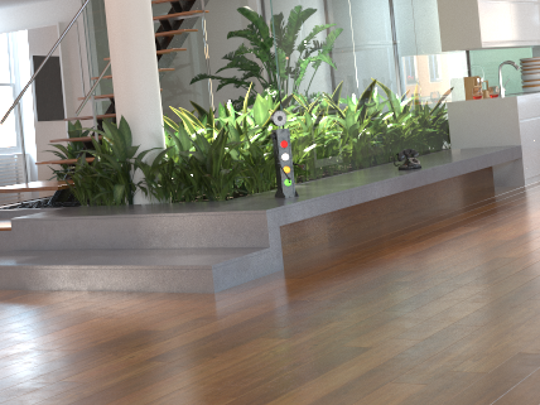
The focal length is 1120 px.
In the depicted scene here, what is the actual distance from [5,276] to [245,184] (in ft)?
6.32

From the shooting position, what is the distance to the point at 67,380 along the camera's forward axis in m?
4.40

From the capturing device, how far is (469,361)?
4.12 m

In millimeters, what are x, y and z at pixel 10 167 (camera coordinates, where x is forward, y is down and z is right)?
(12758, -405, -2984)

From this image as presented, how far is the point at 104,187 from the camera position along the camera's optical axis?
26.0ft

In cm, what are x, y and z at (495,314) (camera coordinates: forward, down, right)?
(487, 48, 96)

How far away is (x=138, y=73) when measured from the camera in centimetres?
777

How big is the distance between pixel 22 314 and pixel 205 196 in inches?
102

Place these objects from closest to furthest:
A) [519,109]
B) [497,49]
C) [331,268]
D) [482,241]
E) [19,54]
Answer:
1. [331,268]
2. [482,241]
3. [519,109]
4. [497,49]
5. [19,54]

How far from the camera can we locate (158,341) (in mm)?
4973

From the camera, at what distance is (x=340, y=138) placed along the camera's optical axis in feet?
28.7

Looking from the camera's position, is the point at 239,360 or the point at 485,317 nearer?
the point at 239,360

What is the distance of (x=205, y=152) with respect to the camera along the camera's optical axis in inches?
306

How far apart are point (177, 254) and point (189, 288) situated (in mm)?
530

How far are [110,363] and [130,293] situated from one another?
5.69 feet

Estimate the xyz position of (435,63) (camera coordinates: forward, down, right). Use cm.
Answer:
(1036, -128, 153)

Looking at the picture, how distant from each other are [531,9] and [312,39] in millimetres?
3872

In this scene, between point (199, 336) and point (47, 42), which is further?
point (47, 42)

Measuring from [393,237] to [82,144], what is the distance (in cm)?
311

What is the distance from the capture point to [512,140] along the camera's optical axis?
10213mm

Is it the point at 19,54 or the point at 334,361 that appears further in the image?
the point at 19,54

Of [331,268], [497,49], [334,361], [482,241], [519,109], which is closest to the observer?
[334,361]

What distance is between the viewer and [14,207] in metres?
8.91
